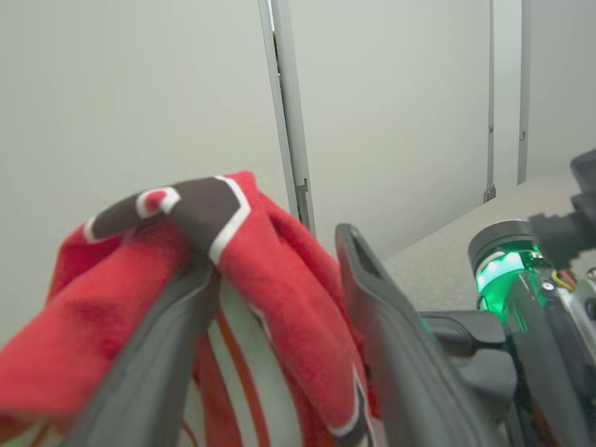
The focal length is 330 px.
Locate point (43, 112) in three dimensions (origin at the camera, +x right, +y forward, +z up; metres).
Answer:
(-0.387, 0.473, 0.168)

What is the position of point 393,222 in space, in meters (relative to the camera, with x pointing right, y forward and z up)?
(0.319, 1.109, 0.003)

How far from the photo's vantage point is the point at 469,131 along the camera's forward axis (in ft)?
4.337

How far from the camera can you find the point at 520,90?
1.260m

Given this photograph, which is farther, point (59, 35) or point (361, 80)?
point (361, 80)

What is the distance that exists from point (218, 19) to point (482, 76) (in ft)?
3.781

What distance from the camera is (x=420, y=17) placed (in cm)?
98.9

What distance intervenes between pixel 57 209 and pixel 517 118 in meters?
1.557

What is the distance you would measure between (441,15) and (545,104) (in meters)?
0.548

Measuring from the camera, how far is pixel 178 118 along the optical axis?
604 millimetres

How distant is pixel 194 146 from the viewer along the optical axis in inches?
24.95

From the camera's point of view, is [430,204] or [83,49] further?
[430,204]

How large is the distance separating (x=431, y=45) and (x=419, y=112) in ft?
0.718

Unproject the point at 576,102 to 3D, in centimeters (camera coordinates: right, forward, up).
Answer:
(99.5, 114.3, 43.3)

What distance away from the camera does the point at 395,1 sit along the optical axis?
903mm

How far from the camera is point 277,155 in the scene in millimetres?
764

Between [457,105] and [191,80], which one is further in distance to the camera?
[457,105]

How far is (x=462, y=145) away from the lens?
131.0 cm

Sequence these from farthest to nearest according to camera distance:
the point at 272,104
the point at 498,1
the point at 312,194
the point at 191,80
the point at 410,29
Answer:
the point at 498,1 → the point at 410,29 → the point at 312,194 → the point at 272,104 → the point at 191,80

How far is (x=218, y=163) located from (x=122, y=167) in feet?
0.605

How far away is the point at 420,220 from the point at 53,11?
45.37 inches

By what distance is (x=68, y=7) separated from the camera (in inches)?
18.35

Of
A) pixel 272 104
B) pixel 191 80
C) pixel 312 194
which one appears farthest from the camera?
pixel 312 194
